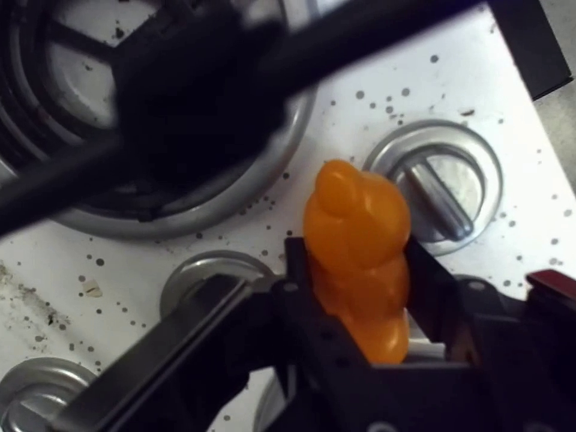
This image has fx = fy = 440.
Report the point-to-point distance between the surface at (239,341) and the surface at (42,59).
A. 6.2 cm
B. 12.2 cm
B.
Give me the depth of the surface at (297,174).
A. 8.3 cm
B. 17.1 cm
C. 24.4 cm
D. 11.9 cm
B.
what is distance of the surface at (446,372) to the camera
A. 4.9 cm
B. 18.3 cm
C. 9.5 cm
C.
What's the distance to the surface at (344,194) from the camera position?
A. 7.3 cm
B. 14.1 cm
B.
